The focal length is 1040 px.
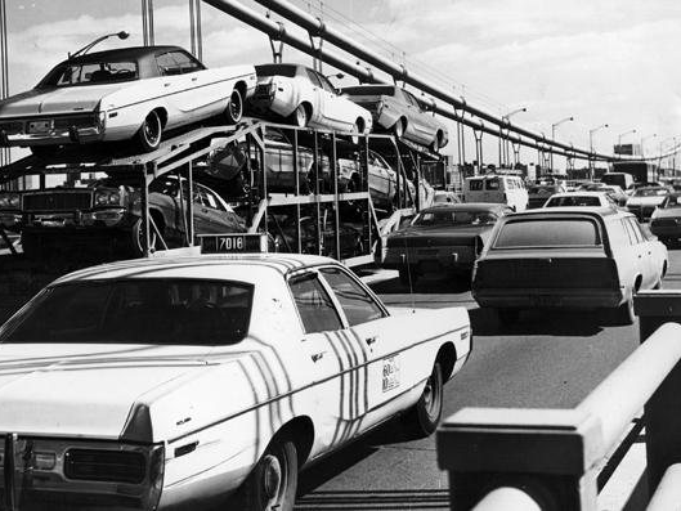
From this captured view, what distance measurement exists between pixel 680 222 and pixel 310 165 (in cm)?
1262

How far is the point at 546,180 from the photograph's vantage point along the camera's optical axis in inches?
2891

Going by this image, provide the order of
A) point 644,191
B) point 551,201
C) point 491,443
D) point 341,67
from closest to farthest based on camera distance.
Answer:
point 491,443 < point 551,201 < point 644,191 < point 341,67

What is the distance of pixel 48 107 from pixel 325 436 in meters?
8.46

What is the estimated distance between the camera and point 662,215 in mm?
26373

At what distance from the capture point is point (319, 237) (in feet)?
53.8

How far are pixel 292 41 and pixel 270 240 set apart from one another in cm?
4355

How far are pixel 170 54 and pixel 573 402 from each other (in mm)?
8037

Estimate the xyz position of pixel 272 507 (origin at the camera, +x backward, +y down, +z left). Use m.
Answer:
(-4.60, 1.12, 0.30)

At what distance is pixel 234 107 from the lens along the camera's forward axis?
49.0 ft

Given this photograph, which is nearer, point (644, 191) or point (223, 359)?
point (223, 359)

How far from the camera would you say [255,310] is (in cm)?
506

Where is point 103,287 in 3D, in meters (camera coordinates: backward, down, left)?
(-5.57, 0.17, 1.27)

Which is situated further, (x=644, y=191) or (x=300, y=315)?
(x=644, y=191)

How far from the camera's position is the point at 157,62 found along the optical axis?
13.4 m

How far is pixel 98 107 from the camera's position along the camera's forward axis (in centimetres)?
1207

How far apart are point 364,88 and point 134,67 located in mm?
9748

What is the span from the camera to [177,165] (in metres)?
12.7

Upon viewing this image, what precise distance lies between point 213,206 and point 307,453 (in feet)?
30.6

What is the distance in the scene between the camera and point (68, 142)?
12237mm

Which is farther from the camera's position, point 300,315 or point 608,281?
point 608,281

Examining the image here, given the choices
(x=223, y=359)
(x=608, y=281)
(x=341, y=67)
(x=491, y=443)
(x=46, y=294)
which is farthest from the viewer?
(x=341, y=67)

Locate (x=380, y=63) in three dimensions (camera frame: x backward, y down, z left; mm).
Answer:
(-74933, -13793, -2868)
